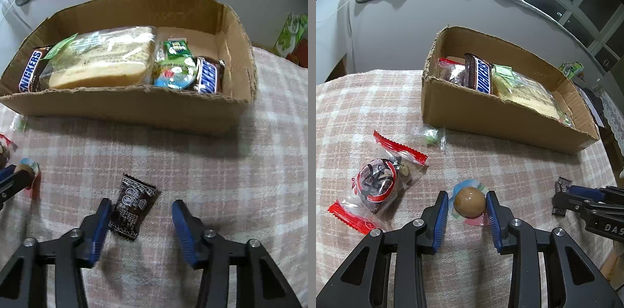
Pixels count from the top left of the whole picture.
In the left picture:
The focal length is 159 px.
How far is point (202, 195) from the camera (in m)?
0.121
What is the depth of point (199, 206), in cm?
11.9
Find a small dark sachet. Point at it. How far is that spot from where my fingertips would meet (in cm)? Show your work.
Where the fingertips would meet: at (141, 206), depth ~ 12.9 cm
Small dark sachet: at (133, 206), depth ~ 12.5 cm
Forward = object depth - fingertip depth = 12.5 - 12.9 = -0.4 cm
Right of the fingertips ~ -0.7 cm
Down from the fingertips ~ -0.1 cm
Straight-line distance = sqrt(forward**2 + right**2 + down**2) = sqrt((-0.4)**2 + (-0.7)**2 + (-0.1)**2) = 0.8 cm
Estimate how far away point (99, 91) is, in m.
0.082
